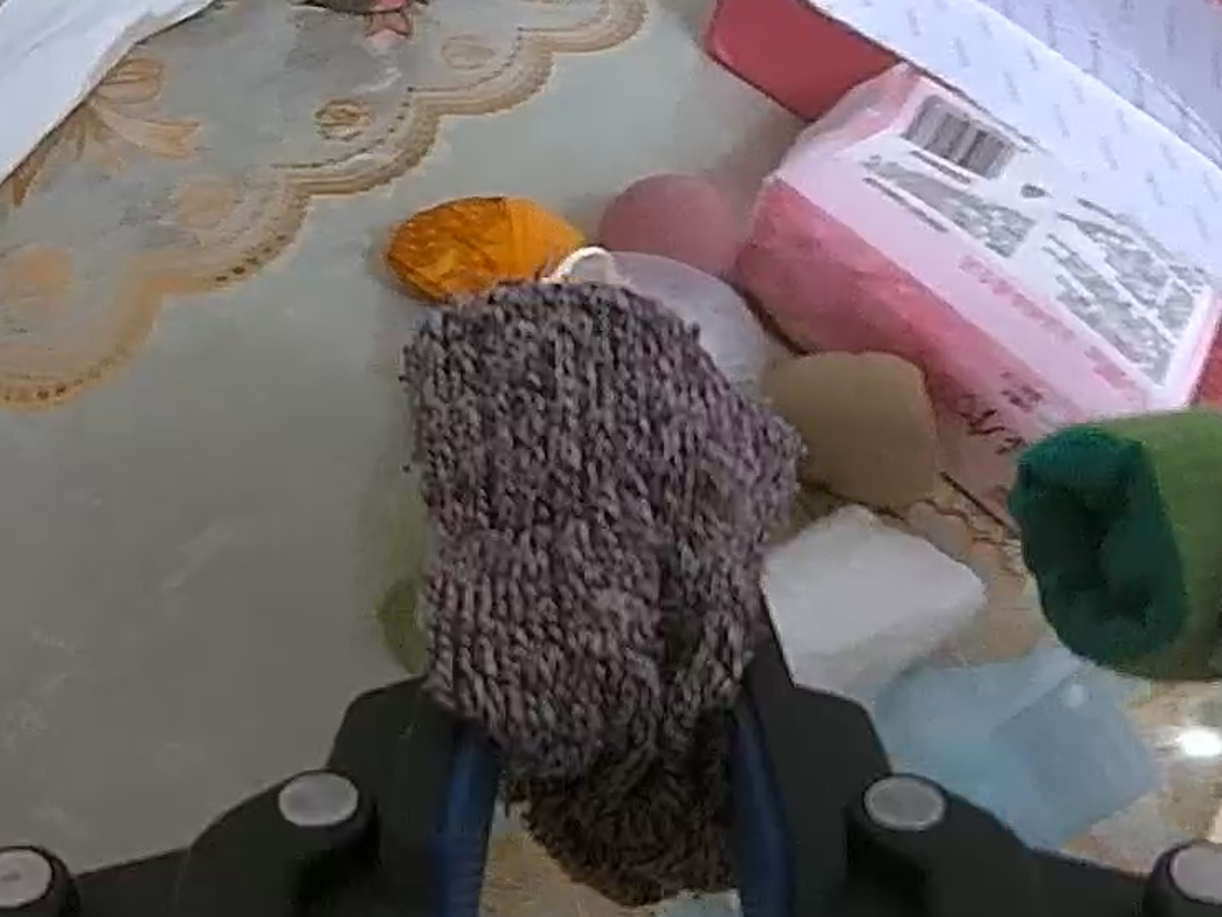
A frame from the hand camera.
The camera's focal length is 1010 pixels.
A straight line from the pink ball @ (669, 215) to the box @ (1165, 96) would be 30.6 centimeters long.
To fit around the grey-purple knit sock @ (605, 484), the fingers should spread 3.6 centimeters.
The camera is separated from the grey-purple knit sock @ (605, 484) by 10.8 centimeters.
